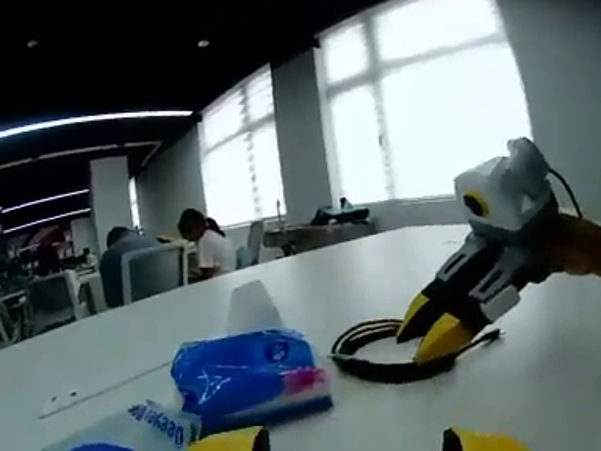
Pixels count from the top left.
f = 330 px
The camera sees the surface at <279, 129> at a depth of 140.2 inches.
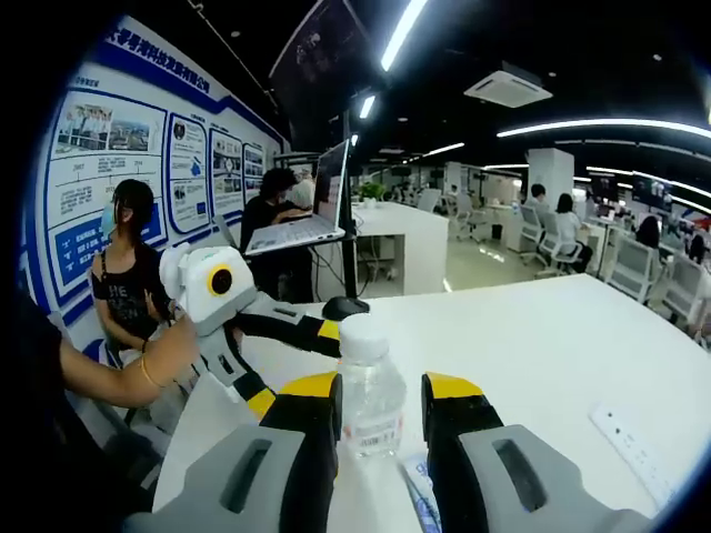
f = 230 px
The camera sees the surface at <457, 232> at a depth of 180.2 inches.
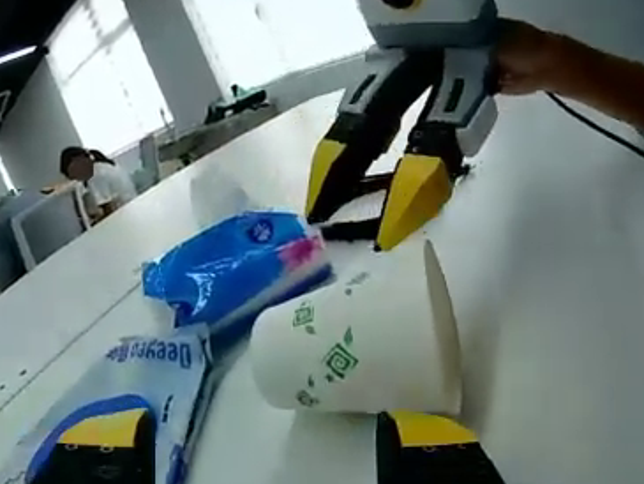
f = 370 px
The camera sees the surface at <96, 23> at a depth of 111.5 inches.
